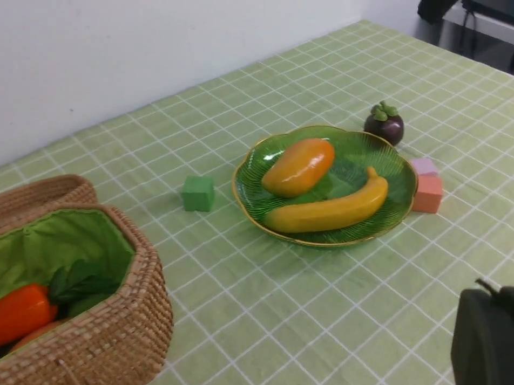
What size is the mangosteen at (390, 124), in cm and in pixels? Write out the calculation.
True size ≈ 5.7 cm
Edges: (370, 114), (403, 131)
Apparent size = sqrt((403 - 370)^2 + (131 - 114)^2) = 37 px
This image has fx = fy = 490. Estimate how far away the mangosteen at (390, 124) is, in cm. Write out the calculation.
Distance from the camera = focal length * true size / apparent size = 490 * 5.7 / 37 = 75.5 cm
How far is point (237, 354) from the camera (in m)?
0.516
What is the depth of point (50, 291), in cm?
46.9
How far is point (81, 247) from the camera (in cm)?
52.1
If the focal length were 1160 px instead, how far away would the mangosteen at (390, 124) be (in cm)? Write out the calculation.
Distance from the camera = focal length * true size / apparent size = 1160 * 5.7 / 37 = 178.7 cm
